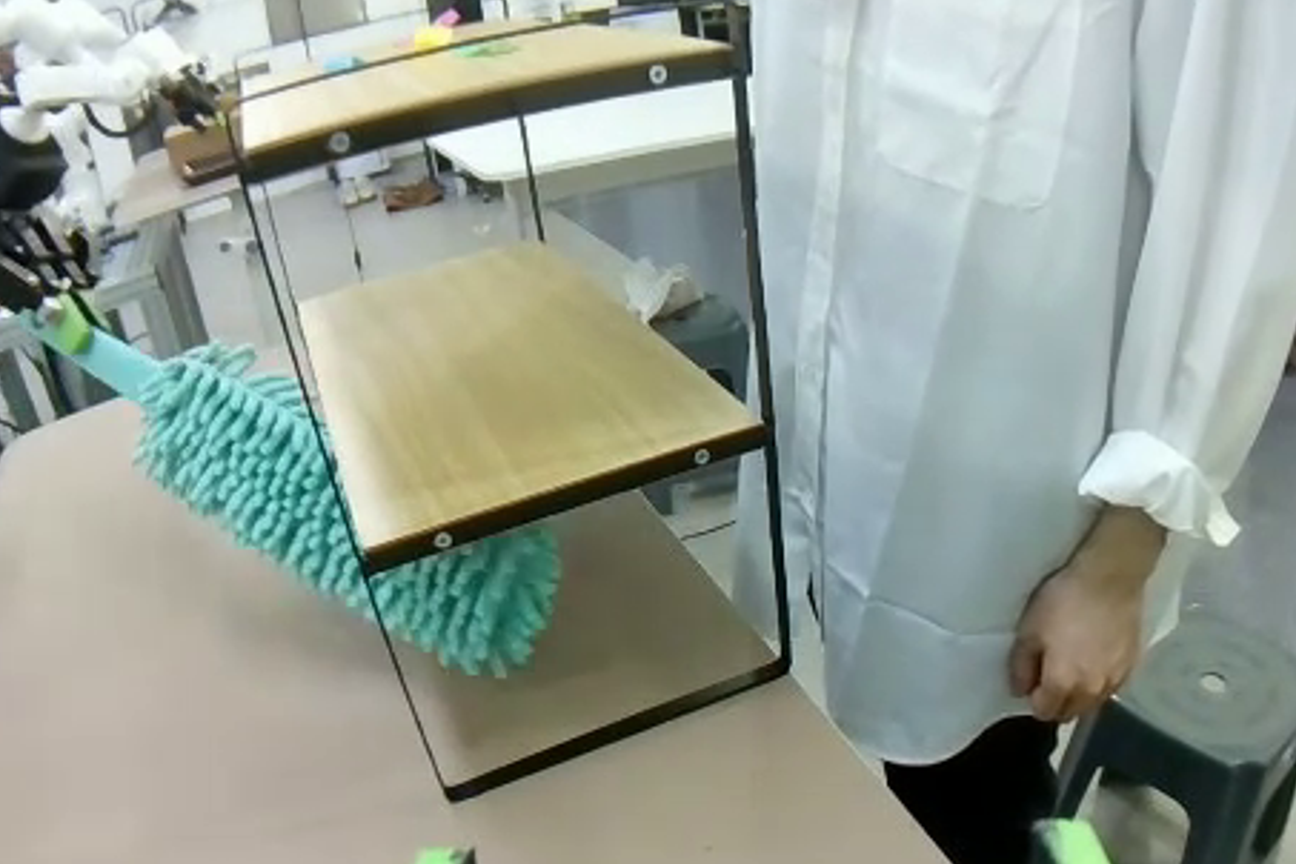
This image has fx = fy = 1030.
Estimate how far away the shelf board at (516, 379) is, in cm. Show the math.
True size ~ 19.4 cm
Edges: (332, 439), (653, 335)
Apparent size = sqrt((653 - 332)**2 + (439 - 335)**2) = 337 px
Distance = focal length * true size / apparent size = 1030 * 19.4 / 337 = 59.3 cm
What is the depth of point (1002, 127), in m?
0.528
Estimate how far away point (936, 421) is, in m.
0.631
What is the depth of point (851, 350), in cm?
66.3
